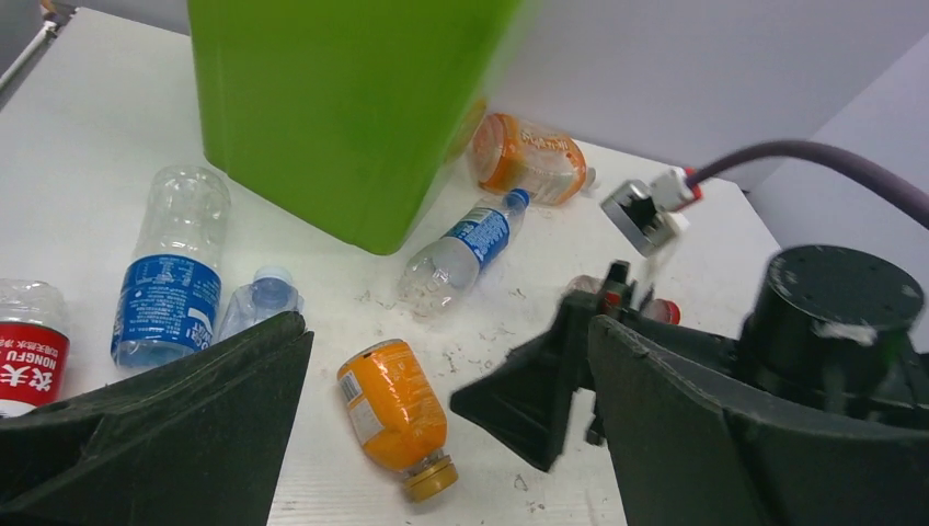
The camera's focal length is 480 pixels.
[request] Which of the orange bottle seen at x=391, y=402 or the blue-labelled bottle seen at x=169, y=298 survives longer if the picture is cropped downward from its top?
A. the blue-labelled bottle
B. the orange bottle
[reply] B.
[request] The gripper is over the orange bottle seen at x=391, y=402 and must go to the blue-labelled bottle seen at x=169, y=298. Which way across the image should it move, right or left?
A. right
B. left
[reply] B.
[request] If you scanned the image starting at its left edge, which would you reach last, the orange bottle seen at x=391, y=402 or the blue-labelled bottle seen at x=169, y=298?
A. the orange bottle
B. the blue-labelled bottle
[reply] A.
